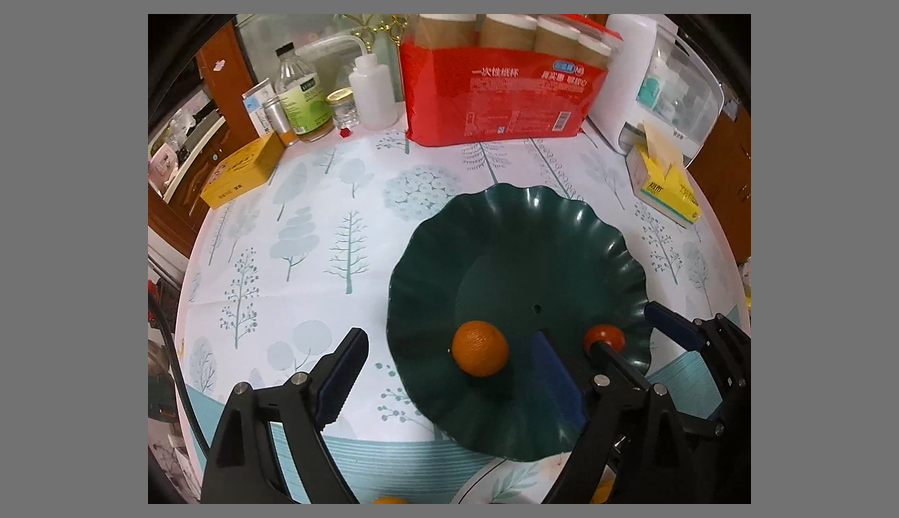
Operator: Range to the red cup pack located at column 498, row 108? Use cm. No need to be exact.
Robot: From the viewpoint of this photo, the red cup pack located at column 498, row 108 is 23 cm away.
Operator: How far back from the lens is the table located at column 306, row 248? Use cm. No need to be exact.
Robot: Seen from the camera, the table located at column 306, row 248 lies at a depth of 22 cm.
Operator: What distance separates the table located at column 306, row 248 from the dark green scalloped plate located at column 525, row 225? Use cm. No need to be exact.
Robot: A straight line from the table located at column 306, row 248 to the dark green scalloped plate located at column 525, row 225 would be 23 cm long.
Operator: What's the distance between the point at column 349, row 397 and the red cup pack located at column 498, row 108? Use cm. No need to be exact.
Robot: The 3D distance between the point at column 349, row 397 and the red cup pack located at column 498, row 108 comes to 34 cm.
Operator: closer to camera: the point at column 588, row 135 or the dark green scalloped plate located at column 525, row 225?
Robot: The point at column 588, row 135 and the dark green scalloped plate located at column 525, row 225 differ in depth, and the closer of them is the dark green scalloped plate located at column 525, row 225.
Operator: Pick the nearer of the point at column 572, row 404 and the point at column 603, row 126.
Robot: Between the point at column 572, row 404 and the point at column 603, row 126, the one that comes first in depth is the point at column 572, row 404.
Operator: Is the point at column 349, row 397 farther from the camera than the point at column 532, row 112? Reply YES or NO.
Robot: NO
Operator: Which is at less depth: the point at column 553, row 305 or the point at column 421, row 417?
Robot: Between the point at column 421, row 417 and the point at column 553, row 305, the nearer to the camera turns out to be the point at column 421, row 417.
